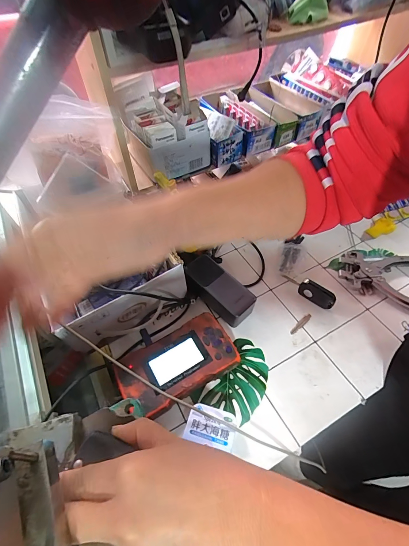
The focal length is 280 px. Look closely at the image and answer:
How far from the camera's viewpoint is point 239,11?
379 millimetres

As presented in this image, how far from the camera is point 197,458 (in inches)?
6.74

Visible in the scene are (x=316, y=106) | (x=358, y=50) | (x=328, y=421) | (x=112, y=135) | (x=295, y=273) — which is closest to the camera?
(x=328, y=421)

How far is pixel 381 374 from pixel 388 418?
0.059 m

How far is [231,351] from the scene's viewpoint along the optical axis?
0.418m

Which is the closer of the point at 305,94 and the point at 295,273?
the point at 295,273

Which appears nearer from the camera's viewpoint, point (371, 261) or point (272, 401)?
point (272, 401)

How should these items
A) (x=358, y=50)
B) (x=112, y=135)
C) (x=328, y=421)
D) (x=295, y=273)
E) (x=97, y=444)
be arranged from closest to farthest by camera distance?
1. (x=97, y=444)
2. (x=328, y=421)
3. (x=112, y=135)
4. (x=295, y=273)
5. (x=358, y=50)

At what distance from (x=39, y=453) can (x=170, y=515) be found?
3.26 inches

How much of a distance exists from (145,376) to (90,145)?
37.0 centimetres

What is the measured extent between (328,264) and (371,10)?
0.457 metres

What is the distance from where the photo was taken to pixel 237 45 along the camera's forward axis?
0.423m

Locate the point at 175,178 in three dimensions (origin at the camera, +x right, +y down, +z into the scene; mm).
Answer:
(-55, -179, 532)

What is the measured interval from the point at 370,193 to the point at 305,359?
28.1cm

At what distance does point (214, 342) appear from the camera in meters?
0.427

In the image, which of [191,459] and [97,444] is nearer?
[191,459]

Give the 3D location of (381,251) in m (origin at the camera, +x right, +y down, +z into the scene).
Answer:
(0.356, -0.042, 0.561)

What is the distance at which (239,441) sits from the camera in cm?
38.0

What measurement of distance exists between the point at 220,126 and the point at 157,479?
1.805 feet

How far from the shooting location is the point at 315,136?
0.274 m

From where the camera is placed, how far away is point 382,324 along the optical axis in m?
0.467

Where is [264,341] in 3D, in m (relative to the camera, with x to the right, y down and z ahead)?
(0.100, 0.113, 0.463)

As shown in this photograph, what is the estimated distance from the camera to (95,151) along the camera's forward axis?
44.9 cm
